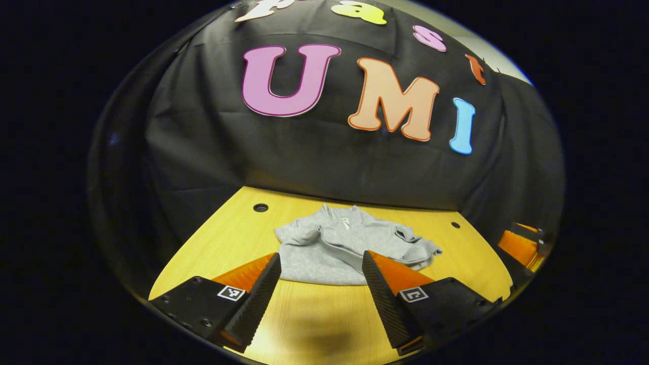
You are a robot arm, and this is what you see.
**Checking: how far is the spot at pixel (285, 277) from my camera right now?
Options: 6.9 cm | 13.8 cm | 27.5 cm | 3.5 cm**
27.5 cm

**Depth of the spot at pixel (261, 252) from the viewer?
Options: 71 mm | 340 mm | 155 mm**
340 mm

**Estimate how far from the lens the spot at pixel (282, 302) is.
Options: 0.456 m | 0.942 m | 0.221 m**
0.221 m

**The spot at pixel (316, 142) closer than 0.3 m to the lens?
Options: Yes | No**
No

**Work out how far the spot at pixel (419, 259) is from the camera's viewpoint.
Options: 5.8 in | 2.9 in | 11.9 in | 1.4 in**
11.9 in

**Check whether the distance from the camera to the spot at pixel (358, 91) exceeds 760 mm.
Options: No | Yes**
No

